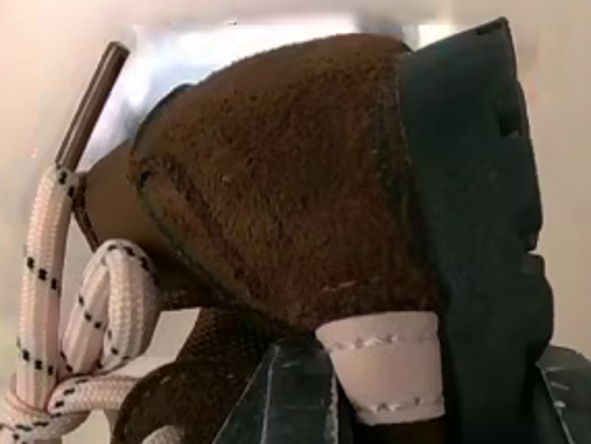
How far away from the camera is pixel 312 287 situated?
0.085 metres

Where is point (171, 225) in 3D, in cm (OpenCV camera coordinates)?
(-1.4, 0.1, 9.7)

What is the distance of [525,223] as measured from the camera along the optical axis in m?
0.084

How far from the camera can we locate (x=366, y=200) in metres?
0.086

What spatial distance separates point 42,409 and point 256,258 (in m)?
0.043

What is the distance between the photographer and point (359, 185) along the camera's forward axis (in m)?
0.086

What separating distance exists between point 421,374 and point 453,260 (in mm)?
12

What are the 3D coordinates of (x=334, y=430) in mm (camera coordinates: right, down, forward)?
(4, 18, 71)

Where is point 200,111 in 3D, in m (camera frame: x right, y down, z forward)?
(-0.011, -0.012, 0.097)

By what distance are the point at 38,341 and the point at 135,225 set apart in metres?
0.022

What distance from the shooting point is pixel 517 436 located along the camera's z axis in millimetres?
79

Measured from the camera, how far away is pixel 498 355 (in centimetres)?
8.0

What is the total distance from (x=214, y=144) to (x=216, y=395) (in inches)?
1.22

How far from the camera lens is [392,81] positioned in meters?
0.088

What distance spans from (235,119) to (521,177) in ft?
0.105

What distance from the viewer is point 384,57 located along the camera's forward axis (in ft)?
0.299

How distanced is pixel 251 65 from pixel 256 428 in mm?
44

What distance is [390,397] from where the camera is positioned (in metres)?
0.079
